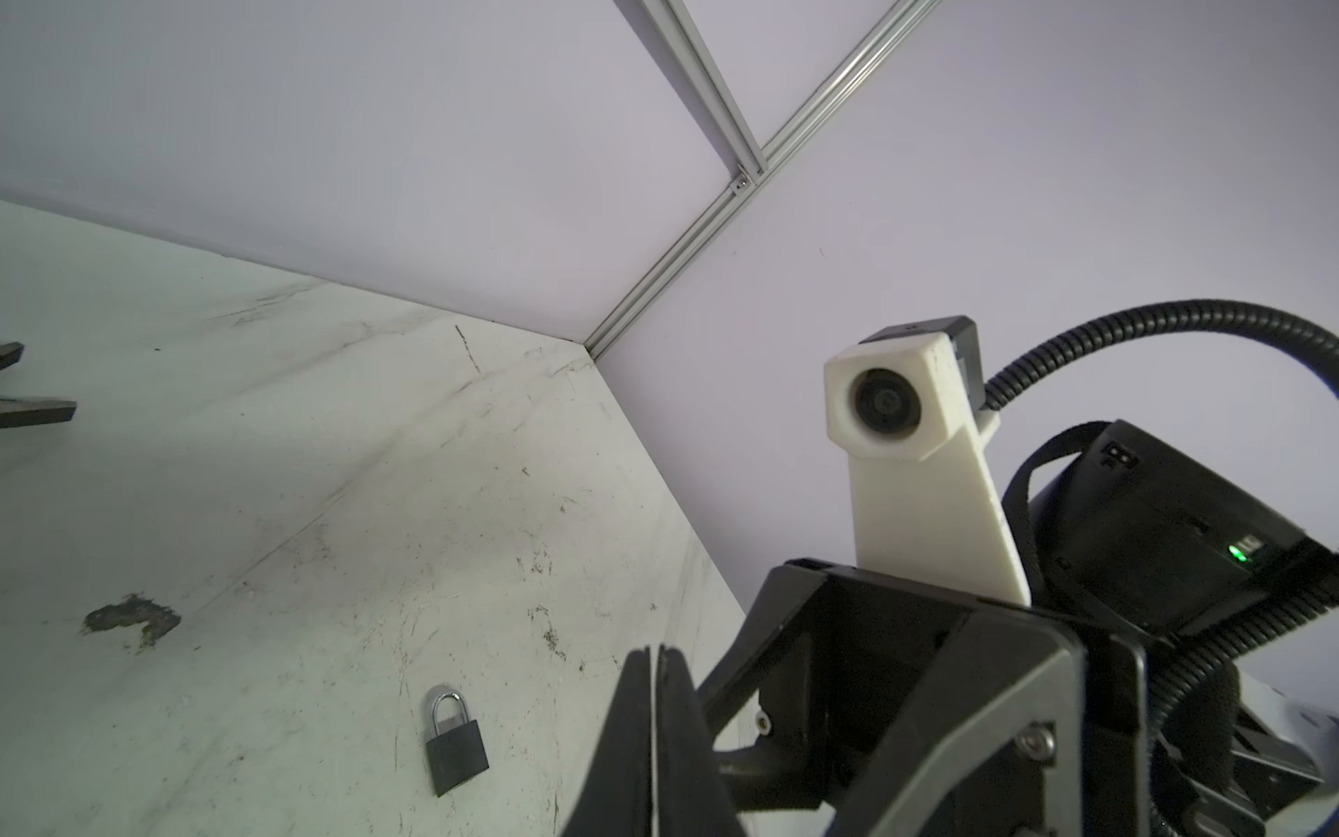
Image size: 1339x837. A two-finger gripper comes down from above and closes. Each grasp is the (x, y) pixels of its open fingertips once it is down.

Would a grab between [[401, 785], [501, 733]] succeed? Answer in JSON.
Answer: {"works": false, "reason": "blocked"}

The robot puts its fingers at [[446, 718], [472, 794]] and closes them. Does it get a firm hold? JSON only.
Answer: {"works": true}

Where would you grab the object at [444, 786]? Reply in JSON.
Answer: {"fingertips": [[438, 697], [475, 821]]}

